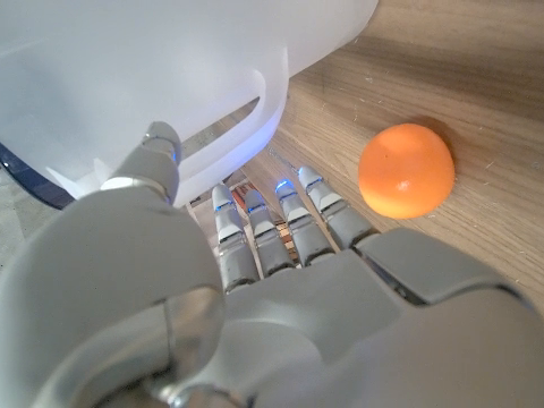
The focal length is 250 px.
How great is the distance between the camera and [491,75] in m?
0.17

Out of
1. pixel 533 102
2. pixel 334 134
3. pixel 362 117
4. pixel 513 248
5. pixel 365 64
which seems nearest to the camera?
pixel 533 102

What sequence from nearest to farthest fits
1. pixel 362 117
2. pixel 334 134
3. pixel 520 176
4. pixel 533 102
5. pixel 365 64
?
pixel 533 102
pixel 520 176
pixel 365 64
pixel 362 117
pixel 334 134

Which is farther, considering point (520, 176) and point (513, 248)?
point (513, 248)

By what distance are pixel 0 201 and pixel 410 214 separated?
3.949 ft

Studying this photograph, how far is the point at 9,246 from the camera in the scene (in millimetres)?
926

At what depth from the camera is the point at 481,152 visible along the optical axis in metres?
0.20

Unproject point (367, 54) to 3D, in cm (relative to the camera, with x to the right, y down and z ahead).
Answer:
(9.2, -13.1, 24.6)

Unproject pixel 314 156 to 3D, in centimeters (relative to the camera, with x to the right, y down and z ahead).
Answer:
(7.2, -7.2, 42.7)

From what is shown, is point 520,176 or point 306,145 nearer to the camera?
point 520,176

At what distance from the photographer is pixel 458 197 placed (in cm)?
23.0

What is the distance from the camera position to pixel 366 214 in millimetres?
373

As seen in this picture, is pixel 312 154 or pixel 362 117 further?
pixel 312 154

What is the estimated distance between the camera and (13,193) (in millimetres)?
861

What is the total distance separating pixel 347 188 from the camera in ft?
1.26

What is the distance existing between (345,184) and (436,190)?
190 mm

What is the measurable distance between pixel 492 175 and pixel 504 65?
0.244 ft

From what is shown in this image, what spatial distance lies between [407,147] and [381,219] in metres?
0.17

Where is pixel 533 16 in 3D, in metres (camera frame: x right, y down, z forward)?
(0.145, -0.095, 0.141)

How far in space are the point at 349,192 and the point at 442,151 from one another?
0.19 m

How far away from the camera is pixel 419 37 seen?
0.20 m

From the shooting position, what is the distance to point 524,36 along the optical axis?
0.484ft

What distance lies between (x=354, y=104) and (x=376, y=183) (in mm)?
120
